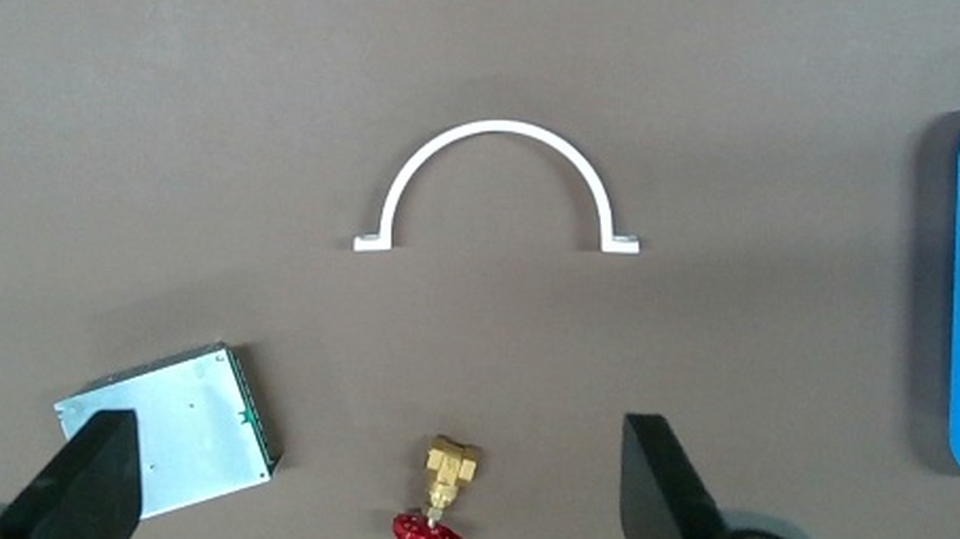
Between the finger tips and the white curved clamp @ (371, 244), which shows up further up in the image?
The white curved clamp @ (371, 244).

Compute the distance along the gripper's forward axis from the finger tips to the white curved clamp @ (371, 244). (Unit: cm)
Roughly 40.6 cm.

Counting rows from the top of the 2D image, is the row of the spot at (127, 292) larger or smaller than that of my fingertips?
Smaller.

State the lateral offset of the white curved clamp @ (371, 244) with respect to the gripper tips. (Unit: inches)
1.3 in to the left.

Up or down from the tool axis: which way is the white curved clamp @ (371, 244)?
Down.

